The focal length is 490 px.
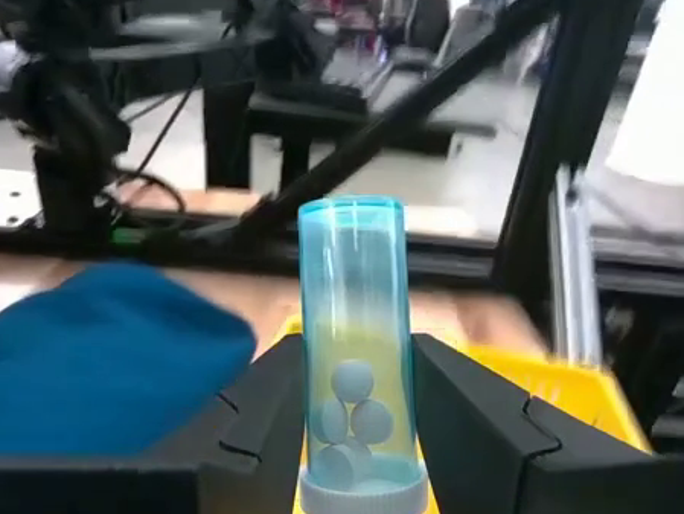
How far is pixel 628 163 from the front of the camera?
347.6 cm

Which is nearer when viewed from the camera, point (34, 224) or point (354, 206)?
point (354, 206)

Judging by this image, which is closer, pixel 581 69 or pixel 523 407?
pixel 523 407

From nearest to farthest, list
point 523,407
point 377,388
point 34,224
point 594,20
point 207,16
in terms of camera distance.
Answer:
point 523,407 < point 377,388 < point 594,20 < point 34,224 < point 207,16

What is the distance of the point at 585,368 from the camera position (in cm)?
22.8

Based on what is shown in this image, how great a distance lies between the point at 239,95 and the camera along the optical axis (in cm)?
72.5

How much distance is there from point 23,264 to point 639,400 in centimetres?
51.6

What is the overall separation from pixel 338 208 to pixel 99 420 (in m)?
0.12

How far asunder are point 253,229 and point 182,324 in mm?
157

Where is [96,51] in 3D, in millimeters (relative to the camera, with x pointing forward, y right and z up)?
(342, -175, 146)

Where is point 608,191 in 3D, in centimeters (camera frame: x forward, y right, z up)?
(319.3, 167.2, 41.1)

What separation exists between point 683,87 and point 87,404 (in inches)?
152.85

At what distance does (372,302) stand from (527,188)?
304mm

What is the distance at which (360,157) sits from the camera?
1.147 feet

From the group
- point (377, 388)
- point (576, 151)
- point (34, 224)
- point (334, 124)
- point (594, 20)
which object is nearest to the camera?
point (377, 388)

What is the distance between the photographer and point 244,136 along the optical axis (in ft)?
2.51

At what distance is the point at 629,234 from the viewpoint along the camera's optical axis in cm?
50.0

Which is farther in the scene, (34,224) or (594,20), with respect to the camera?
(34,224)

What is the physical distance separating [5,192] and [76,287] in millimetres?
270

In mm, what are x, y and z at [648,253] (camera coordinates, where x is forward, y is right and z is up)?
(456, 274, 2)

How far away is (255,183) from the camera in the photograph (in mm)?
864

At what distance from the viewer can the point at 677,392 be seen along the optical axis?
424 mm

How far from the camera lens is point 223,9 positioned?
0.43 metres
